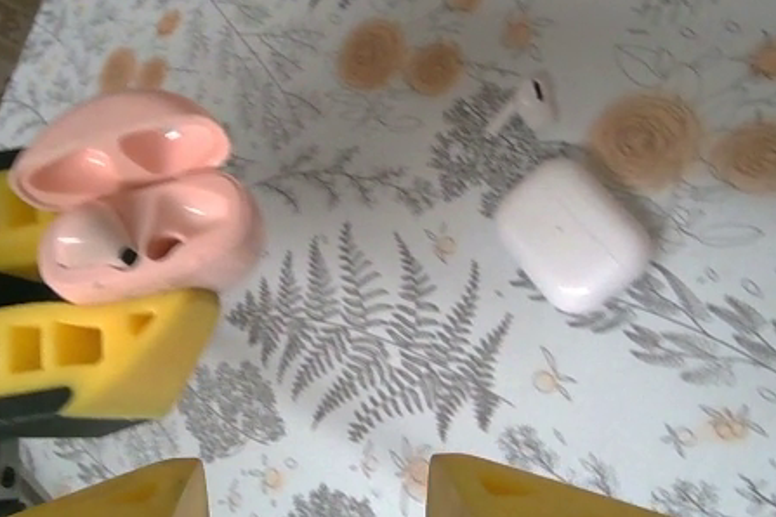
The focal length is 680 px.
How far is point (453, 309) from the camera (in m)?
0.301
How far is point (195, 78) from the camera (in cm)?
44.0
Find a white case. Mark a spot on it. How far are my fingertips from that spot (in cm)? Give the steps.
Where the fingertips would meet: pixel (317, 486), depth: about 9.3 cm
White case: pixel (577, 231), depth: about 25.8 cm
Ahead = object depth - fingertip depth = 25.8 - 9.3 = 16.5 cm
Right of the fingertips: about 10.1 cm
Down from the fingertips: about -3.4 cm
Total distance = sqrt(ahead^2 + right^2 + down^2) = sqrt(16.5^2 + 10.1^2 + (-3.4)^2) = 19.6 cm
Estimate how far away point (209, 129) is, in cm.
14.0
